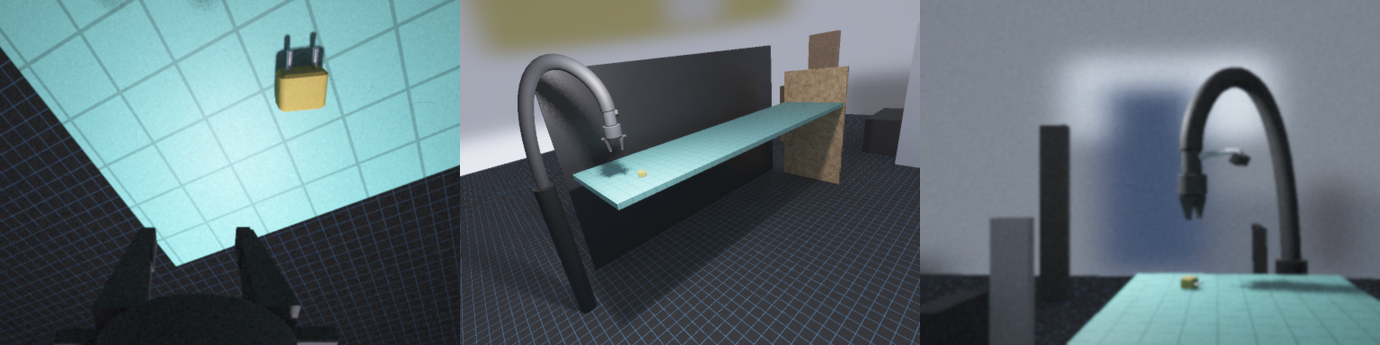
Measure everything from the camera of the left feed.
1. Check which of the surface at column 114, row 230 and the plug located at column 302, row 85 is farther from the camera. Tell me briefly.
The surface at column 114, row 230 is further away.
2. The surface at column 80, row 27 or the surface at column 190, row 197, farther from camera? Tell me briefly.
I'd go with the surface at column 190, row 197.
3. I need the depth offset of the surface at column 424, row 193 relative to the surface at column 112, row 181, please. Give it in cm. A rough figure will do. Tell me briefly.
Depth difference is 95 centimeters.
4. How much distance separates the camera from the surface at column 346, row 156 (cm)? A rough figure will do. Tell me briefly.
It's about 32 centimeters away.
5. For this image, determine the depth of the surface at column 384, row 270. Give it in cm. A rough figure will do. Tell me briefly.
148 centimeters, roughly.
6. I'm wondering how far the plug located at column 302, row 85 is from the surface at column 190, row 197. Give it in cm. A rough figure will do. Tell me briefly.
Best guess: 15 centimeters.
